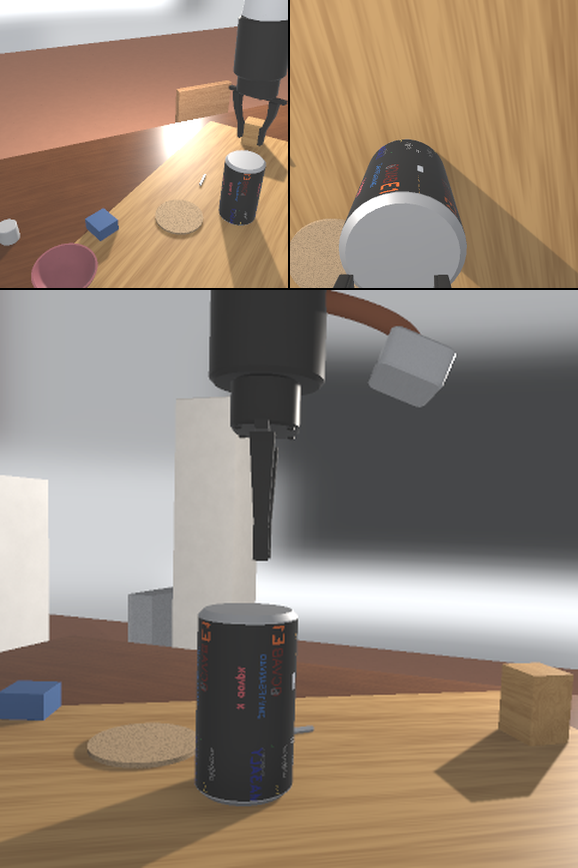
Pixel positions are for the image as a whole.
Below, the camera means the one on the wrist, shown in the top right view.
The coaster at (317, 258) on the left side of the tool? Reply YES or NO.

YES

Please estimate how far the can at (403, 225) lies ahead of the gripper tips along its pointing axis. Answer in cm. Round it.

3

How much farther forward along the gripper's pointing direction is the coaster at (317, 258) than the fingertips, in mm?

149

